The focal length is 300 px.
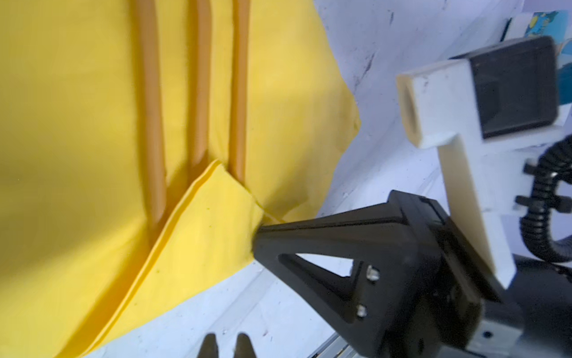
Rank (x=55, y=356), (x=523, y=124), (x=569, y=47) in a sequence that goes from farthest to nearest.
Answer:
1. (x=569, y=47)
2. (x=523, y=124)
3. (x=55, y=356)

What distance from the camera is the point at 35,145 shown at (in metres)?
0.085

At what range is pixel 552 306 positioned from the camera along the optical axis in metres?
0.154

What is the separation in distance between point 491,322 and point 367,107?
15.8cm

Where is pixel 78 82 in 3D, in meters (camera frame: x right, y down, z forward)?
(-0.070, -0.030, 0.090)

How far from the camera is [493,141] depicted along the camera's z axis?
13.2cm

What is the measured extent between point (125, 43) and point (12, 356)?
0.378ft

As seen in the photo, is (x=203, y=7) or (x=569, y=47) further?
(x=569, y=47)

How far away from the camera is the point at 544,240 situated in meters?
0.163

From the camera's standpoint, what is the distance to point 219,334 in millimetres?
183

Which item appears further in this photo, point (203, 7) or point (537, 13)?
point (537, 13)

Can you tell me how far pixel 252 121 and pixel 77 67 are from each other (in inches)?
3.30

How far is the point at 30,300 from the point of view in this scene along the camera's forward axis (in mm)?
93

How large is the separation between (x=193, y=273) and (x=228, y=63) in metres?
0.096

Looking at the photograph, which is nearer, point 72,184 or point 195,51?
point 72,184

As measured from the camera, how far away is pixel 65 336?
10.6cm

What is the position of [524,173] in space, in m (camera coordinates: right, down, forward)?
(0.099, -0.002, 0.150)

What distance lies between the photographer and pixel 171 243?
0.417ft

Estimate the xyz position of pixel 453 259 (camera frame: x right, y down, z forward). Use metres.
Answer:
(0.074, 0.034, 0.154)

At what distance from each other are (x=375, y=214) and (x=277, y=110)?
0.249 feet

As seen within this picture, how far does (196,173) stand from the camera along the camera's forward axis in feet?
0.438

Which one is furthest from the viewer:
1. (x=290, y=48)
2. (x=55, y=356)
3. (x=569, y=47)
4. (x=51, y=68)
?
(x=569, y=47)

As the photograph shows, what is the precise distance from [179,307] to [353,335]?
0.092 metres
